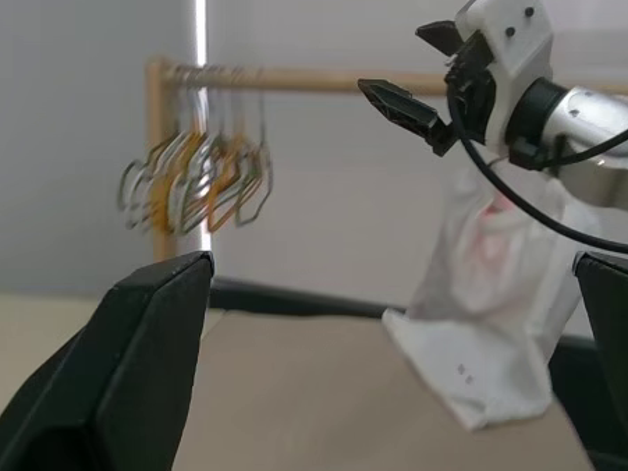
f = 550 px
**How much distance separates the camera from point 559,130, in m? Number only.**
0.325

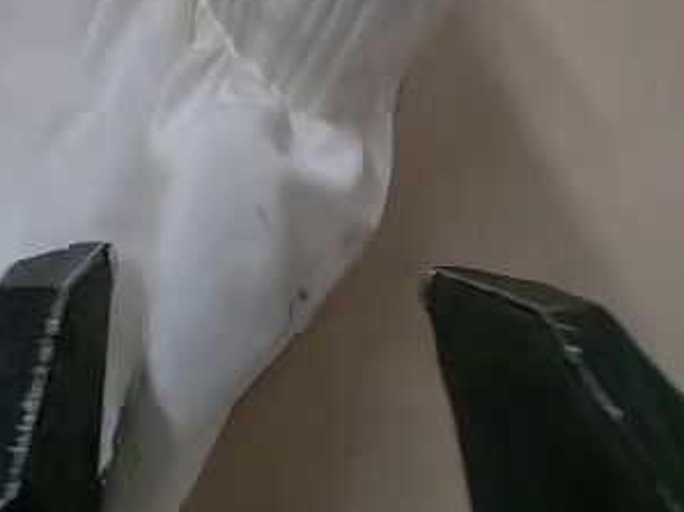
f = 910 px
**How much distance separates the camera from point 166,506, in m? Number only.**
0.093

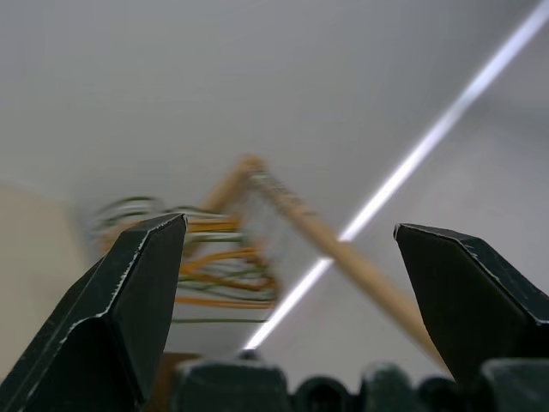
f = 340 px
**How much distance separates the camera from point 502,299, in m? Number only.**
0.063

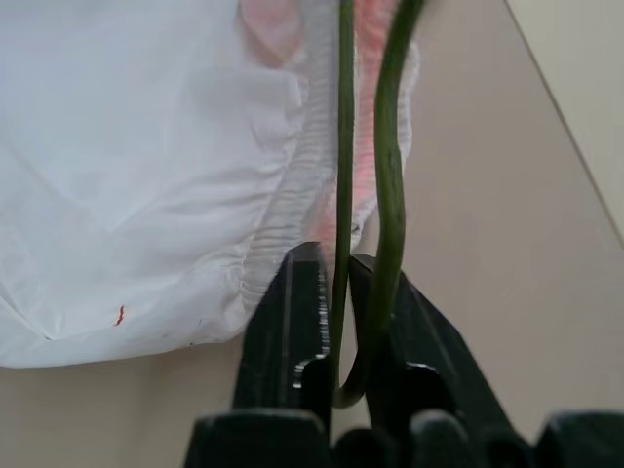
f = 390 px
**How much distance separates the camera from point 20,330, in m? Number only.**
0.125

